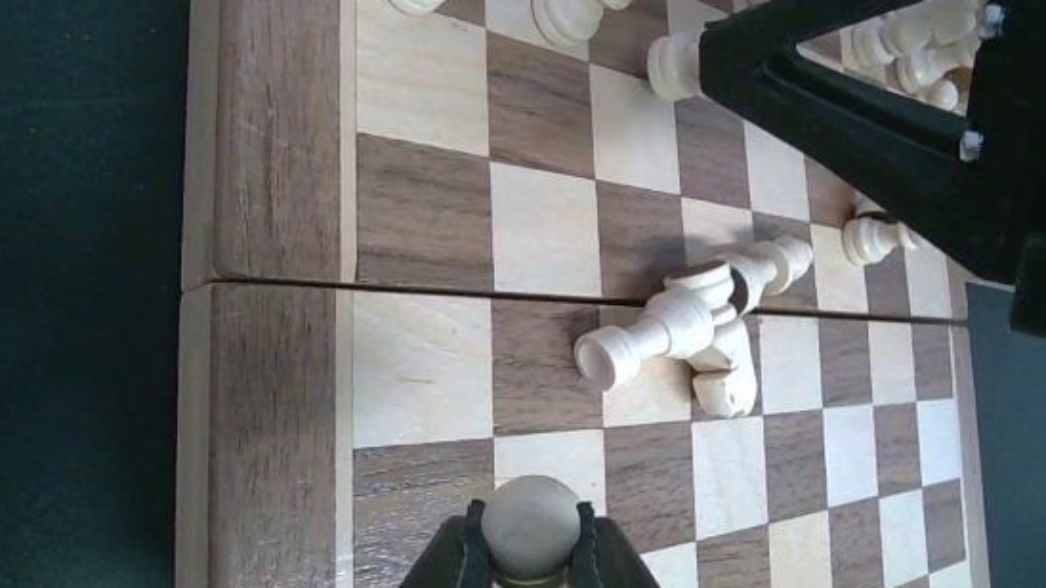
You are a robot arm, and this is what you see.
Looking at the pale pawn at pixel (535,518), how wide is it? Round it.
About 1 centimetre, judging by the image.

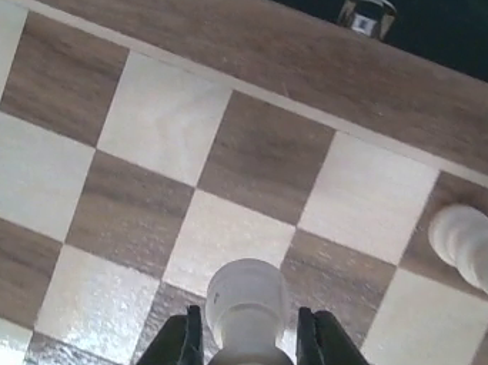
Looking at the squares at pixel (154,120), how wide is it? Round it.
About 3 centimetres, judging by the image.

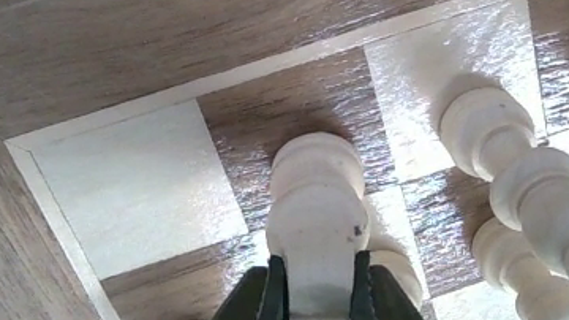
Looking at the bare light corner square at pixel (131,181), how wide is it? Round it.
About 3 centimetres, judging by the image.

